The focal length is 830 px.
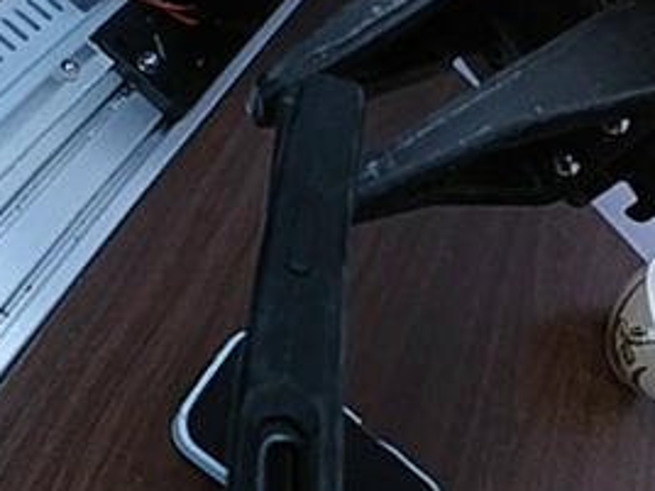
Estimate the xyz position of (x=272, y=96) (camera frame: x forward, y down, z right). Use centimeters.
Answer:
(15.1, -2.7, -1.0)

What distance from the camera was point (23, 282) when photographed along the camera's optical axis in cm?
35.8

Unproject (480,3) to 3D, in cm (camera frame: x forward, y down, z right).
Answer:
(18.5, -5.6, 3.6)

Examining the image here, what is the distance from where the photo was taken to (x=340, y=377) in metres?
0.09

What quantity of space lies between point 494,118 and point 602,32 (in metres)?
0.03

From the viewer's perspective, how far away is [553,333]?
1.913ft

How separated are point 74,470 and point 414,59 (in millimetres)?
242

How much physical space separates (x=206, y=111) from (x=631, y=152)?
315 mm

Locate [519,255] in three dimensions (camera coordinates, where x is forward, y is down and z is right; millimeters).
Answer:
(596, 8, 140)

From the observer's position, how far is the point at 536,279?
1.964 ft

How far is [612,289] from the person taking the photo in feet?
2.17

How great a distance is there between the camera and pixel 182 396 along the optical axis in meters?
0.38

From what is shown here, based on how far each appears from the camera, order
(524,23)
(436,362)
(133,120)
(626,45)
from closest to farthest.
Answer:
(626,45) → (524,23) → (133,120) → (436,362)

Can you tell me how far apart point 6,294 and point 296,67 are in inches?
9.77

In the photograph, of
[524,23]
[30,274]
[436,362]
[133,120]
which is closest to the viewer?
[524,23]

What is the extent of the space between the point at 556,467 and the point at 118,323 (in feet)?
1.02

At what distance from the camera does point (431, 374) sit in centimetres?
49.1

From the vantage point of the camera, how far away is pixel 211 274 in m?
0.42

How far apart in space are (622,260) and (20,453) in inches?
21.05

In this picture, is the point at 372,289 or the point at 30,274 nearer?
the point at 30,274

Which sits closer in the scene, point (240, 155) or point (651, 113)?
point (651, 113)

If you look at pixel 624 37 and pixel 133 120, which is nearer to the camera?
pixel 624 37

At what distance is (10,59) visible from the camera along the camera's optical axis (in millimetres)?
399
